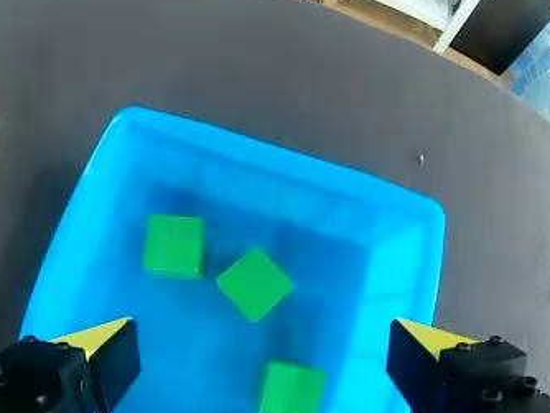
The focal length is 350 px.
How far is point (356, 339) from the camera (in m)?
0.19
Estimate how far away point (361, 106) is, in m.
0.26
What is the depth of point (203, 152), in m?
0.16
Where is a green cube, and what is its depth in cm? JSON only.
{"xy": [256, 283], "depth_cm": 16.8}
